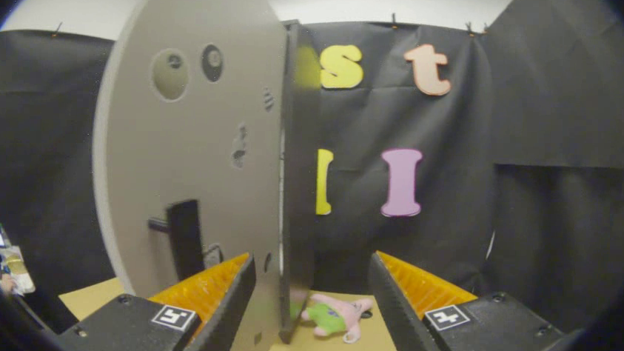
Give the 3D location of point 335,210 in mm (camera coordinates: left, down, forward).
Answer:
(-96, 164, 957)

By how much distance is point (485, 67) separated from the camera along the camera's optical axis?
707 millimetres

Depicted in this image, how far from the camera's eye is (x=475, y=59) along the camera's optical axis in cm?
73.3

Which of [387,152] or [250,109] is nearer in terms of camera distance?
[250,109]

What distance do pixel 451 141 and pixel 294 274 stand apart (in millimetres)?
789

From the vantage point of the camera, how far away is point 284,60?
1.350ft

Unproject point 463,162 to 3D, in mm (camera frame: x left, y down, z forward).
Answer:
(-602, -51, 812)

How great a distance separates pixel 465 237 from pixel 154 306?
106.9cm

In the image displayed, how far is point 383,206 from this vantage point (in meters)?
0.913

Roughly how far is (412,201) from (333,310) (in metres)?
0.554

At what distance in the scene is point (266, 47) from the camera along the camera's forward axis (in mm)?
333

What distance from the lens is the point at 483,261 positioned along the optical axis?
787 millimetres

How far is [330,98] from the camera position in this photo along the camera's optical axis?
36.64 inches

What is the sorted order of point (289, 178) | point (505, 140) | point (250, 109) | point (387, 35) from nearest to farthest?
1. point (250, 109)
2. point (289, 178)
3. point (505, 140)
4. point (387, 35)

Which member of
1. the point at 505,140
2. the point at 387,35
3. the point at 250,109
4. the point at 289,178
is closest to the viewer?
the point at 250,109

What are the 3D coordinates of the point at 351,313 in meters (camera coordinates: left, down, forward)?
(-0.126, 0.502, 0.623)

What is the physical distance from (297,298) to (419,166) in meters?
0.688

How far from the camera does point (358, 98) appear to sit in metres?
0.906

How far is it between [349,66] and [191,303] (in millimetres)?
1033

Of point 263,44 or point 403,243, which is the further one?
point 403,243

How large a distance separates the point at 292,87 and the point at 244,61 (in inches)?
5.89

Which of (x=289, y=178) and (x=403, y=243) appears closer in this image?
(x=289, y=178)

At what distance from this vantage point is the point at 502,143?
2.263 ft
